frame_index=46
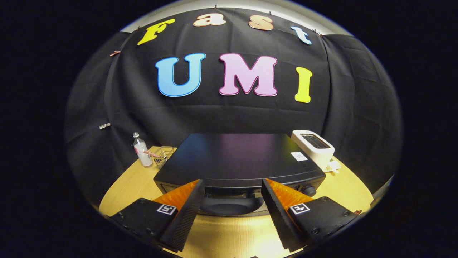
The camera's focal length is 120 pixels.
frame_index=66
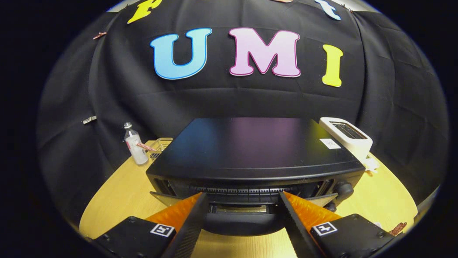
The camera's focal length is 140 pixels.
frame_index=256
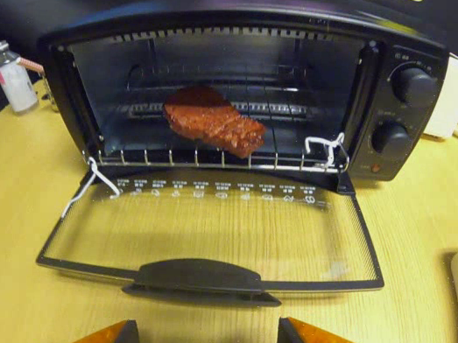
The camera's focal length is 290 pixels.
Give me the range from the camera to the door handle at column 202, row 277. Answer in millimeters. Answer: 168 mm
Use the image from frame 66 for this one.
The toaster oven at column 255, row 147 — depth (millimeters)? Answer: 205 mm
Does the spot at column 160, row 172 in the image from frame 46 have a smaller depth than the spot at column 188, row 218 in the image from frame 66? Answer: no
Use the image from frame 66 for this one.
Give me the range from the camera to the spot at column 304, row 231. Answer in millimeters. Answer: 57 mm
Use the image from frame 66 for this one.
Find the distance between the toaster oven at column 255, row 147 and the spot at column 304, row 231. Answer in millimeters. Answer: 154 mm
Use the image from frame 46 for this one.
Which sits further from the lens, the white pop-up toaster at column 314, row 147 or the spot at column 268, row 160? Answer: the white pop-up toaster at column 314, row 147
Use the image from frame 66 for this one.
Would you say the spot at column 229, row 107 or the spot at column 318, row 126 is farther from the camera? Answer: the spot at column 229, row 107
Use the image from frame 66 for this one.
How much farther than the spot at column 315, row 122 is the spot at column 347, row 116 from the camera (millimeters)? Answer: 402 mm
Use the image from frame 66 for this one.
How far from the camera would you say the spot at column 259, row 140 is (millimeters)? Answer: 226 mm
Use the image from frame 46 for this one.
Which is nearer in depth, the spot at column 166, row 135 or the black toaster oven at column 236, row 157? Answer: the black toaster oven at column 236, row 157
